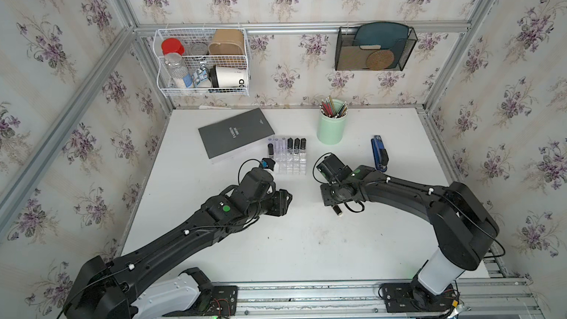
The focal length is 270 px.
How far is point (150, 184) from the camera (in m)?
0.986
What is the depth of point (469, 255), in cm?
44.9
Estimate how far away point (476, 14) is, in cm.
92.4
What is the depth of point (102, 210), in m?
0.829
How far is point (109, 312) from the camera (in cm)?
37.6
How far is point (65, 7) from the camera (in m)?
0.692
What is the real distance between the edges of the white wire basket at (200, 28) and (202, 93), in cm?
22.5
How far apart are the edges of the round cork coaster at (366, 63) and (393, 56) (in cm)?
9.6
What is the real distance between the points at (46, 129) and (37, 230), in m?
0.231
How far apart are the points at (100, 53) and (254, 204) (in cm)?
67.0
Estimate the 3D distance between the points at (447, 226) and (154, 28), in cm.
103.1
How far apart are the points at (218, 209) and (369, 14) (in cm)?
82.8
